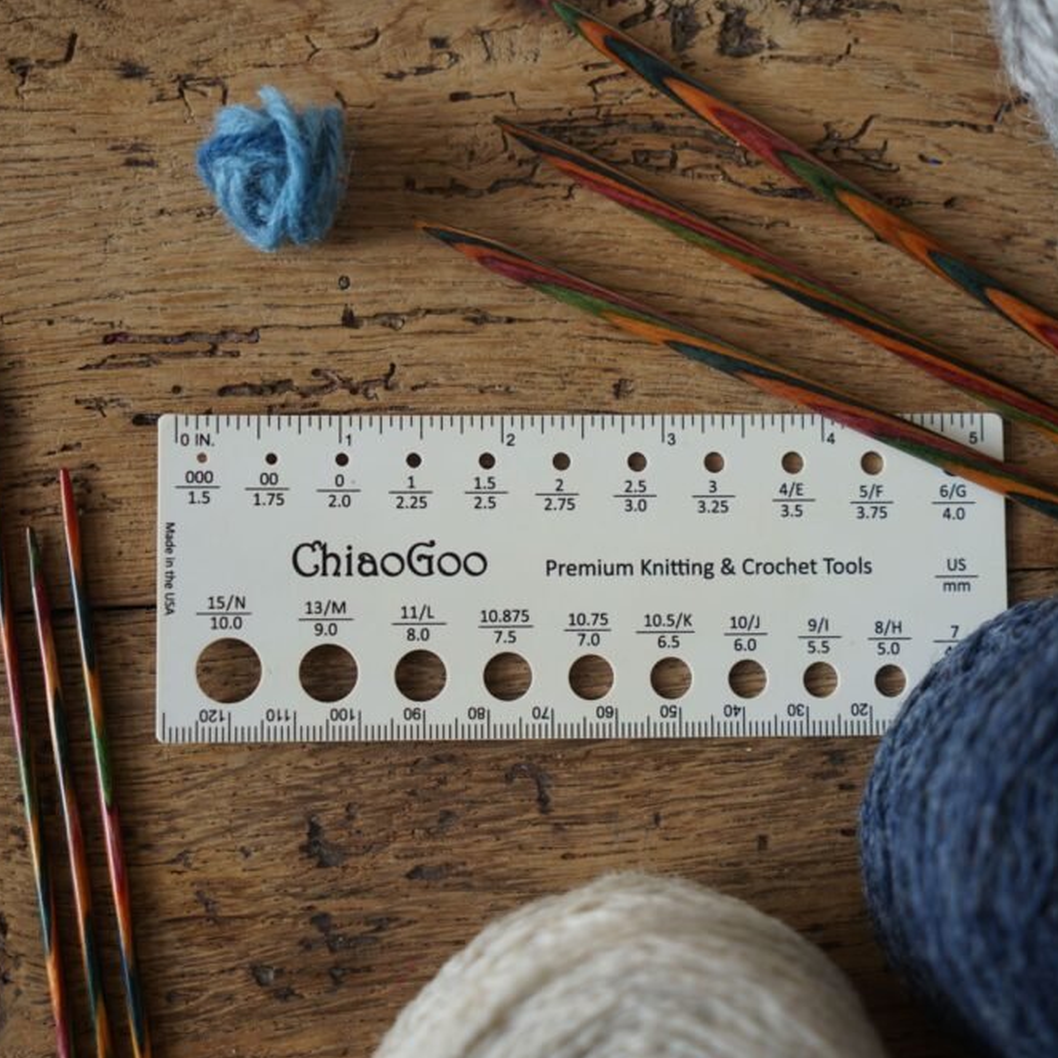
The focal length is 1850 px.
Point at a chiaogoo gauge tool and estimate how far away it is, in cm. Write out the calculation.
Location: (555, 577)
Edge pixels: (162, 584), (1001, 564)
Apparent size = sqrt((1001 - 162)^2 + (584 - 564)^2) = 839 px
Actual size ≈ 13.2 cm
Distance from the camera = focal length * actual size / apparent size = 1850 * 13.2 / 839 = 29.1 cm
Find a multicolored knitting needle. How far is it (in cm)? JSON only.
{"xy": [844, 413], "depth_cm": 28.8}
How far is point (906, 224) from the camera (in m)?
0.292
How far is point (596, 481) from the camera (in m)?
0.292
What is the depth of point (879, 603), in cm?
29.1
